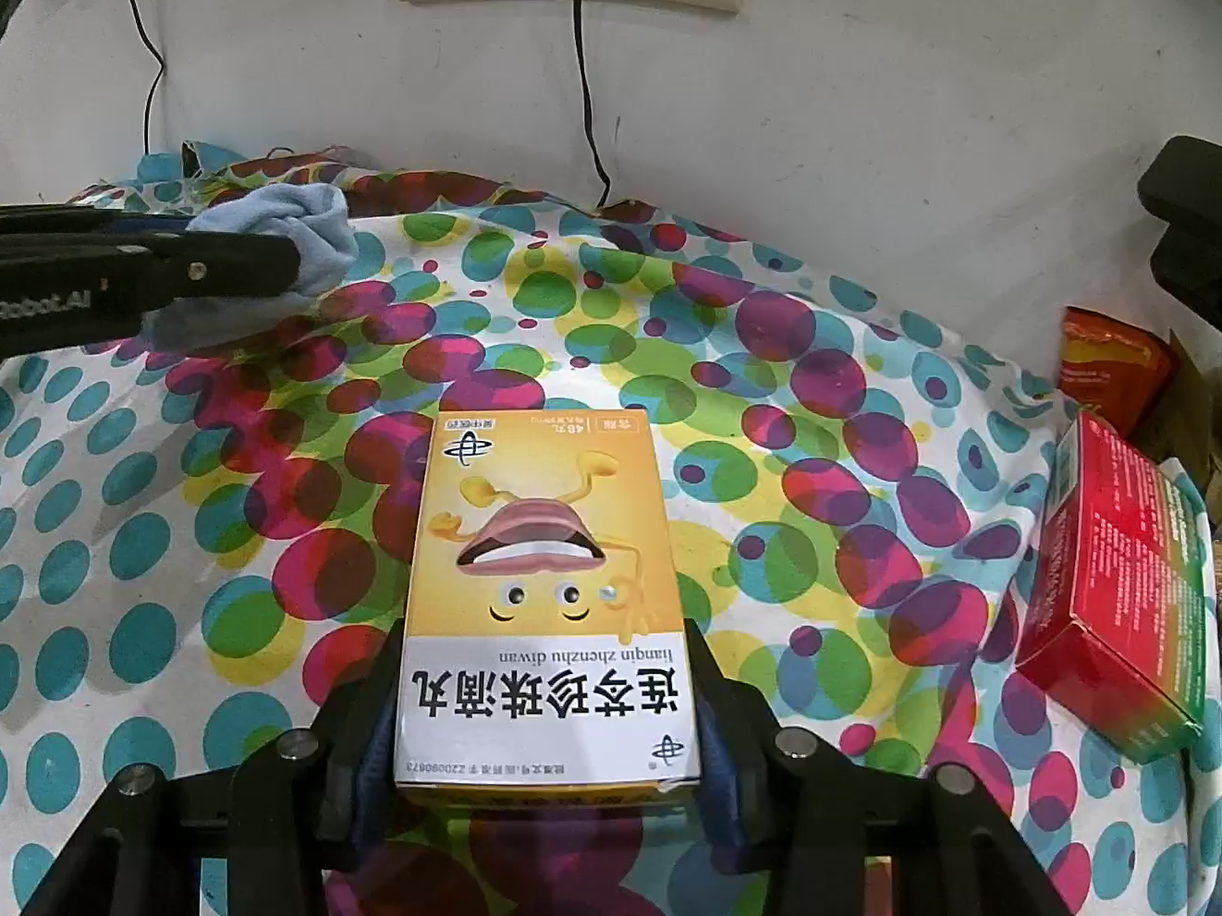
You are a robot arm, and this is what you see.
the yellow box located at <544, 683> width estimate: 5 centimetres.
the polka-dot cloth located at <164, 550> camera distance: 15 centimetres.
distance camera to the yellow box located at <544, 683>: 9 centimetres.
